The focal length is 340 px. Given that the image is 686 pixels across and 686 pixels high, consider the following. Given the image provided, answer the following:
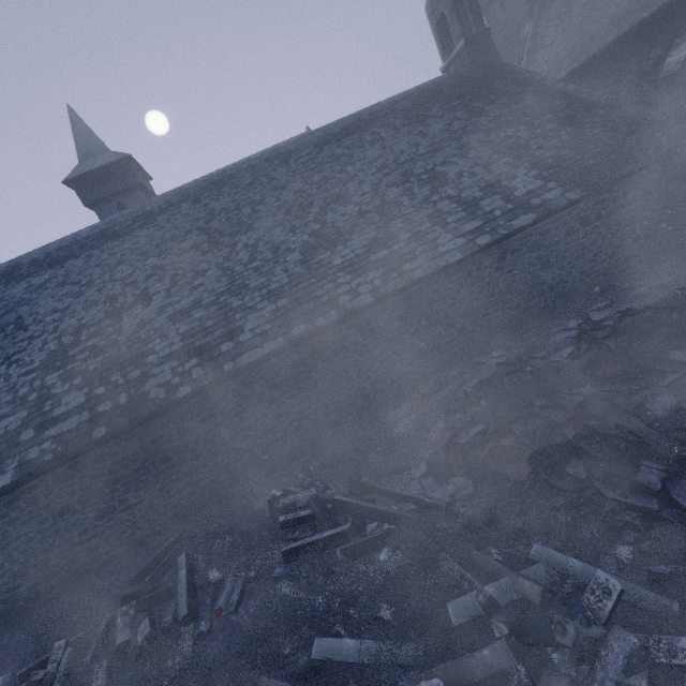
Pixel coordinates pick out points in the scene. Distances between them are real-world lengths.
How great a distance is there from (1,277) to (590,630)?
17639 mm

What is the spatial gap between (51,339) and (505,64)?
754 inches

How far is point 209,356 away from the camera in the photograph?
8516mm

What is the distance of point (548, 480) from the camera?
4445 millimetres

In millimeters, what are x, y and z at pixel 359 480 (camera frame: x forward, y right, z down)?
(6176, 299, 2480)

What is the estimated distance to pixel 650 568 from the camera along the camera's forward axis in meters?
3.30

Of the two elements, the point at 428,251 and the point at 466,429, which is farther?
the point at 428,251

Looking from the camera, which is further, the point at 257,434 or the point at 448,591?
the point at 257,434

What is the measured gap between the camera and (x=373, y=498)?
6.14 meters

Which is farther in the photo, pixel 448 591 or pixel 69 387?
pixel 69 387

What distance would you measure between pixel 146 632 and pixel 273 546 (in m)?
2.07

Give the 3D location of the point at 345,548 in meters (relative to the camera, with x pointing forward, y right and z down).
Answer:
(5.14, 0.04, 3.08)

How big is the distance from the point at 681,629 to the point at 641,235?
37.1 feet

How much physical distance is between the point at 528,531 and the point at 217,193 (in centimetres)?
1361

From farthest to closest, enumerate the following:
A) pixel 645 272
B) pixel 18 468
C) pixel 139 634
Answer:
pixel 645 272, pixel 18 468, pixel 139 634

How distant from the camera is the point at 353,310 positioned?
336 inches

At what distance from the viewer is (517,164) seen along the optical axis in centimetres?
1064

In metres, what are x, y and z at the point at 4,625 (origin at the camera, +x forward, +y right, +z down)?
(7.93, -7.82, 6.53)

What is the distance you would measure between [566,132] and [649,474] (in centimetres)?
1167

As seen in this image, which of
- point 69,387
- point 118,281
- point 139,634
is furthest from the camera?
point 118,281

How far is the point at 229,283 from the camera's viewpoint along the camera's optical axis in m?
9.80

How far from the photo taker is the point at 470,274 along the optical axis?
929 cm

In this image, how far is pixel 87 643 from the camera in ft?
18.7
